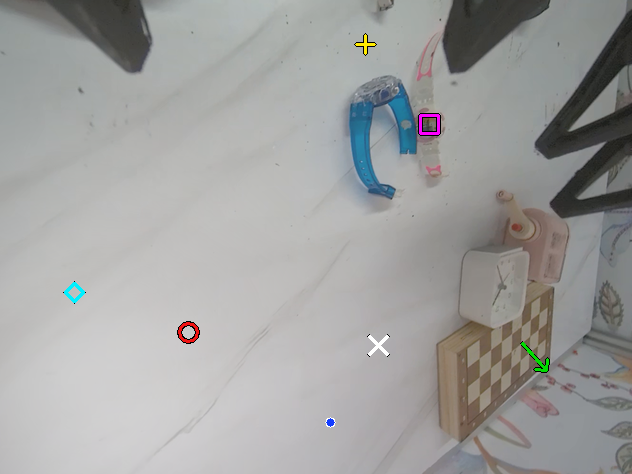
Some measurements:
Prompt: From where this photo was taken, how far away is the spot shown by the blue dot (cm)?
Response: approx. 32.4 cm

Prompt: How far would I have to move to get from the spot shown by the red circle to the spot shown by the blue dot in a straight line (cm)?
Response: approx. 17.8 cm

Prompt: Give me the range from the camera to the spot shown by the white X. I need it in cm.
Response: approx. 34.7 cm

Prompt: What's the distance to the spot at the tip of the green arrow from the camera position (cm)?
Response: approx. 69.7 cm

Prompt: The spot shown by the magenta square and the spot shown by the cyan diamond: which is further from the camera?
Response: the spot shown by the magenta square

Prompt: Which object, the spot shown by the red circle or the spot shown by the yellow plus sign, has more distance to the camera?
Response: the spot shown by the yellow plus sign

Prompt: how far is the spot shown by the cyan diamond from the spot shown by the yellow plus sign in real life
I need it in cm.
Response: approx. 28.5 cm

